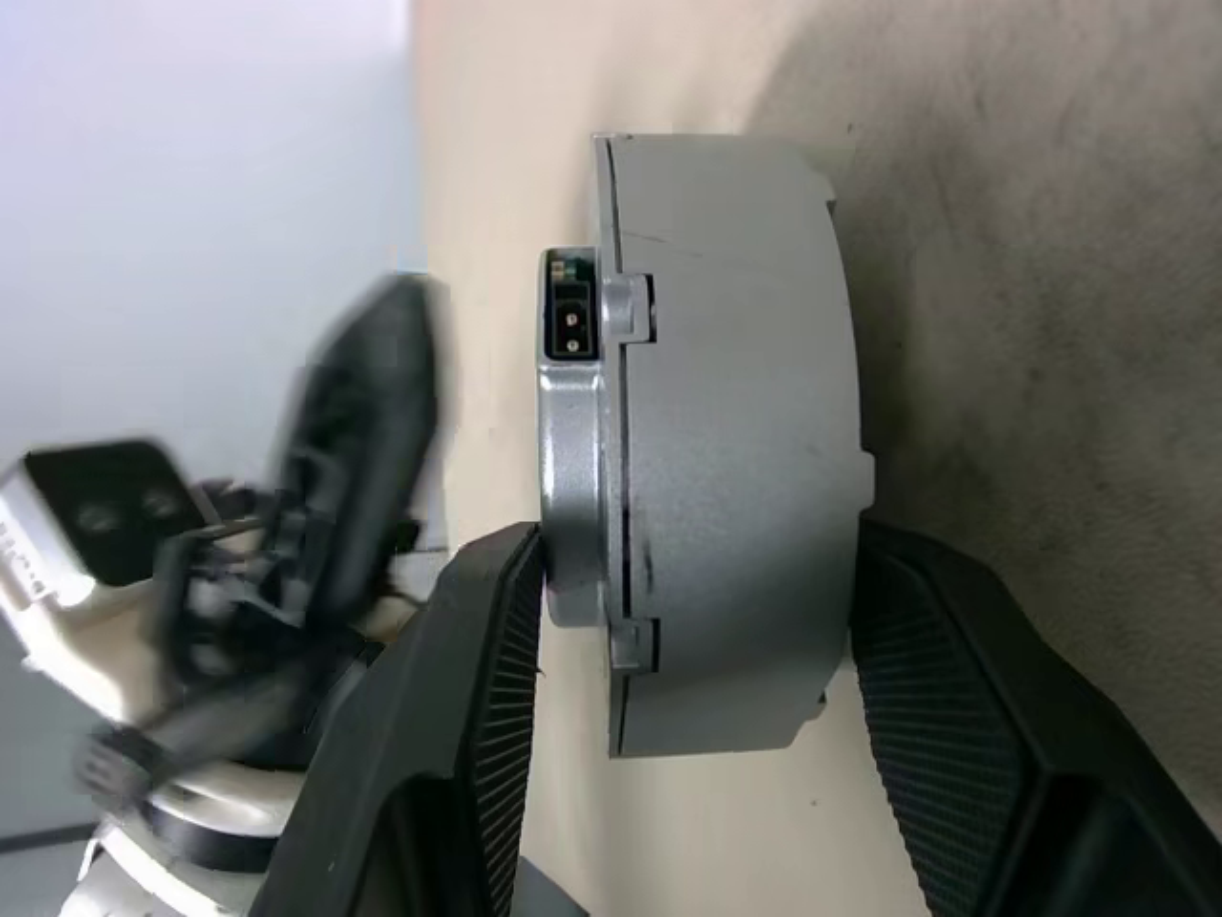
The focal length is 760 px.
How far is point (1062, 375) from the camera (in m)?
0.084
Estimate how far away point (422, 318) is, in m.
0.120
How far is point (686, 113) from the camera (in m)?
0.170
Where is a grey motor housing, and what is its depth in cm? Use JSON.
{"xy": [707, 472], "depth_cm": 8.0}
